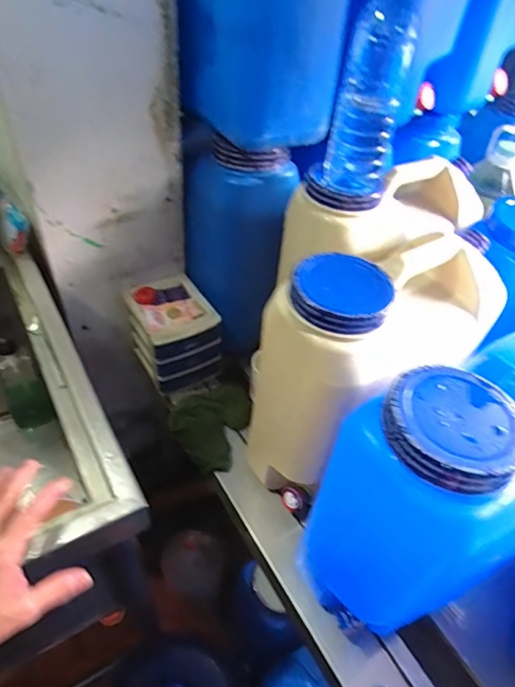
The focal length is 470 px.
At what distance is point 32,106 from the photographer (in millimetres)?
658

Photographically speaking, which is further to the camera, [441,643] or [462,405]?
[441,643]

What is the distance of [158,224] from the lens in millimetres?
893

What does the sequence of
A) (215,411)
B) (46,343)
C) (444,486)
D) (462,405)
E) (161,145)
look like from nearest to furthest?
(444,486) → (462,405) → (46,343) → (161,145) → (215,411)

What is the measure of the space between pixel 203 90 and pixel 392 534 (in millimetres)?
675

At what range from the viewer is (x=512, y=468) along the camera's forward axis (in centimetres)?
37.0

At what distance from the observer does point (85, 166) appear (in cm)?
74.4

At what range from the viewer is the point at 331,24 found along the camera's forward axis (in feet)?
2.21

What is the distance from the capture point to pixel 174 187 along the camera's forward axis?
85.8 centimetres

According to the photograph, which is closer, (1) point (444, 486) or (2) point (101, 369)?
(1) point (444, 486)

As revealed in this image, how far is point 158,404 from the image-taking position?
1.16 metres

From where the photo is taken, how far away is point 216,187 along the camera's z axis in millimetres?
829

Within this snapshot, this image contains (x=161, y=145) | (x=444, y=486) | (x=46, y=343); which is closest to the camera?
(x=444, y=486)

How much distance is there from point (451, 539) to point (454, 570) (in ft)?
0.19

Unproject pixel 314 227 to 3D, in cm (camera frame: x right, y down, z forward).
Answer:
(8.5, -17.5, 72.1)

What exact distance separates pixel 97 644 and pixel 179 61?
1.27m

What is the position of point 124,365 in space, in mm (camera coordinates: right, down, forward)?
(-296, 51, 1034)

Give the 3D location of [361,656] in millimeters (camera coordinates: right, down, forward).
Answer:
(150, 451, 659)

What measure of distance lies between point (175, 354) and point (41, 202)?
33.3cm

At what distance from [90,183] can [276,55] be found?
0.34m

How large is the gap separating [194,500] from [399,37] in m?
1.13

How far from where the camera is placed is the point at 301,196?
2.431 ft

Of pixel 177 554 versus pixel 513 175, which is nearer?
pixel 513 175
